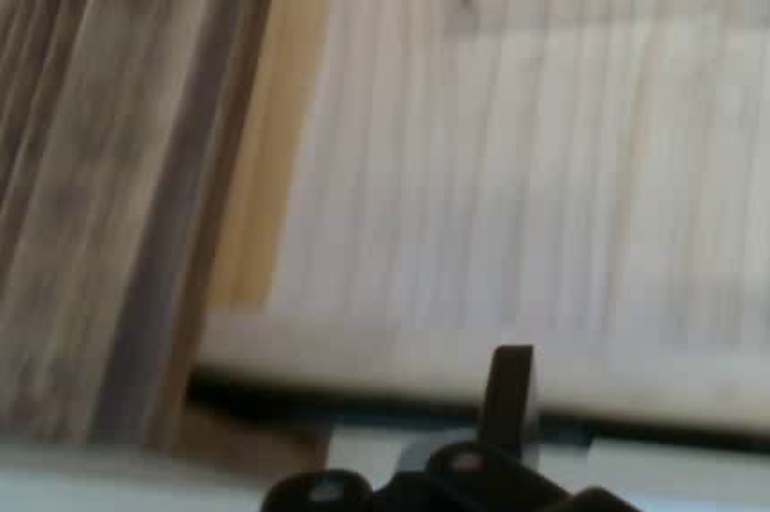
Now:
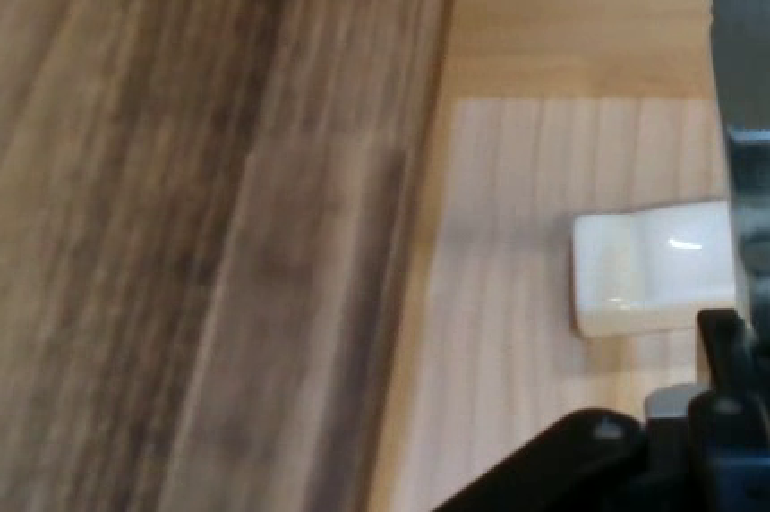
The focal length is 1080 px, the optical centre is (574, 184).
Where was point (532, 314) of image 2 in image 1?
out of view
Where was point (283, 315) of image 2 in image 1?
out of view
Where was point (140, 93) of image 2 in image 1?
out of view
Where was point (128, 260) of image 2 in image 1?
out of view
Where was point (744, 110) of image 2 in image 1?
out of view
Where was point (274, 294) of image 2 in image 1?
out of view
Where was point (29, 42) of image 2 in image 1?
out of view
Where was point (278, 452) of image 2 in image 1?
[172, 12]
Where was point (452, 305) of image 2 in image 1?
out of view
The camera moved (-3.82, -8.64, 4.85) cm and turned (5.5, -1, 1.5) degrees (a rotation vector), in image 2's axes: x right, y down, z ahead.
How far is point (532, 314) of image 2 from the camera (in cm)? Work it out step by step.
Same point in image 1: out of view, so can't triangulate
Depth ≈ 41.1 cm
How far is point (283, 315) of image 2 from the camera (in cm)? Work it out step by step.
Same point in image 1: out of view, so can't triangulate
Depth ≈ 30.1 cm
